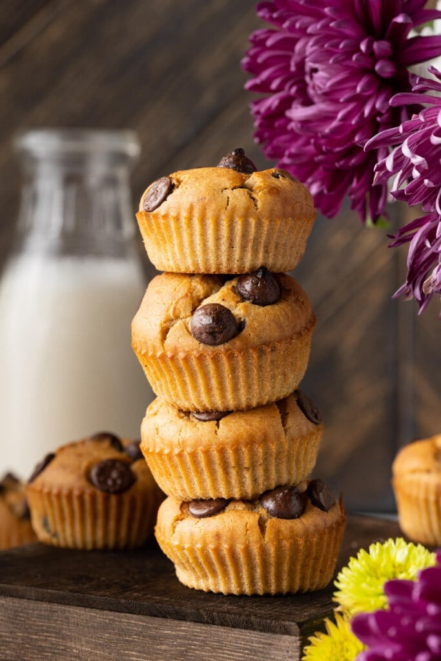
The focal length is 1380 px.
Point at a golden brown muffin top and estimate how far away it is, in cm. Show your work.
Location: (243, 523)
Opposite edges: (157, 525), (343, 521)
Size in pixels = √((343 − 157)² + (525 − 521)²) = 186 px
Real size ≈ 7.2 cm
Distance from the camera = focal length × real size / size in pixels = 1380 × 7.2 / 186 = 53.4 cm
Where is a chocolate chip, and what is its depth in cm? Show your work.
Location: (213, 324)
Opposite edges: (190, 323), (237, 326)
Size in pixels = √((237 − 190)² + (326 − 323)²) = 47 px
Real size ≈ 1.7 cm
Distance from the camera = focal length × real size / size in pixels = 1380 × 1.7 / 47 = 49.9 cm
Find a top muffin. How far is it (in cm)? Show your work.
Location: (226, 219)
Opposite edges: (139, 222), (314, 215)
Size in pixels = √((314 − 139)² + (222 − 215)²) = 175 px
Real size ≈ 6.8 cm
Distance from the camera = focal length × real size / size in pixels = 1380 × 6.8 / 175 = 53.6 cm
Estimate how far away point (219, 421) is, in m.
0.535
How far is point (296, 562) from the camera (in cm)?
53.6
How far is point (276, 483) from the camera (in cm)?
54.2
